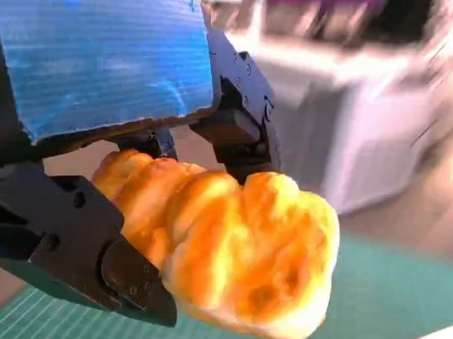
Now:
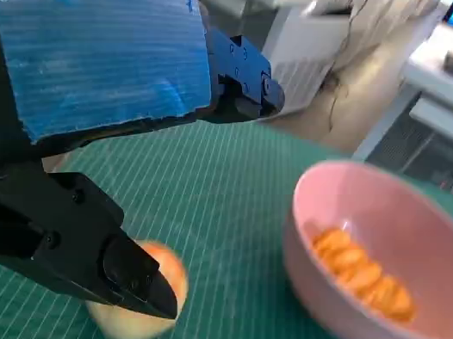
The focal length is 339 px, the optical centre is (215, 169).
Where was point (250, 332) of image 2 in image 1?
out of view
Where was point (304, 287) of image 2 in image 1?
out of view
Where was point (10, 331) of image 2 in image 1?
out of view
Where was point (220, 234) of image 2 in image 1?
out of view
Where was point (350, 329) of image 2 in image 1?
out of view
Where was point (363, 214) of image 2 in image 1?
out of view
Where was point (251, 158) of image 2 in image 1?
hidden
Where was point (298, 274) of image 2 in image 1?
out of view
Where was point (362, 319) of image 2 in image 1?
out of view
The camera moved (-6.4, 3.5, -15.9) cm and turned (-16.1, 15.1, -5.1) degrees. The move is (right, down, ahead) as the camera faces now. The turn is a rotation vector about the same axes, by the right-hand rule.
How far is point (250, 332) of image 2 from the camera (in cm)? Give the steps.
Match in image 1: out of view, so can't triangulate
Depth by eye ≈ 28.8 cm
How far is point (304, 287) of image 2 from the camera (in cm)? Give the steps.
Match in image 1: out of view, so can't triangulate
Depth by eye ≈ 26.6 cm
